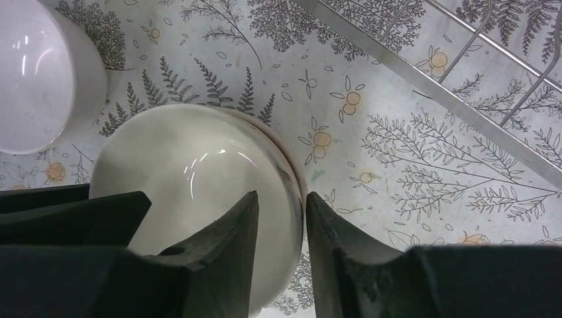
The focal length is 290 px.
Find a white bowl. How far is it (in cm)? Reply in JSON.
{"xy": [186, 154], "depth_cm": 18.2}
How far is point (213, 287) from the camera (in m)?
0.063
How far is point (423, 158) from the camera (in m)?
0.202
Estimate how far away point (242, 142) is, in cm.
17.6
